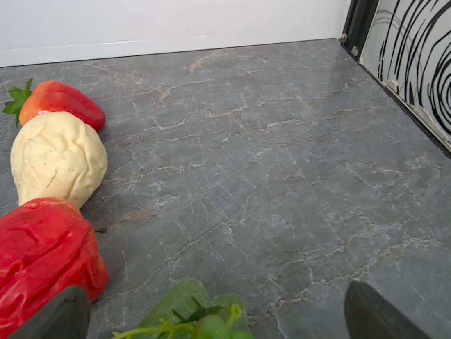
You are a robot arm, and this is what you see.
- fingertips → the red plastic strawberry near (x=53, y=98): 25.3 cm.
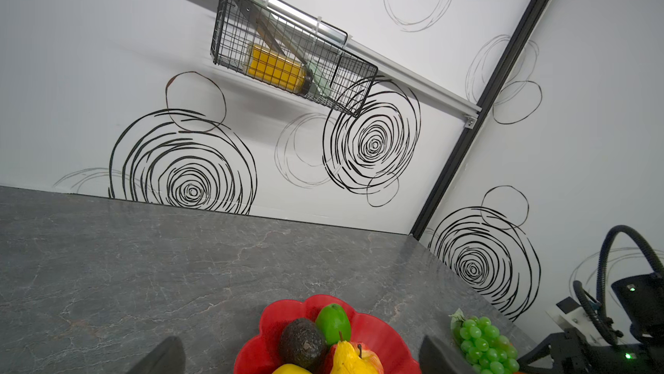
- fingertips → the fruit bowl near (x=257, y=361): 23.5 cm.
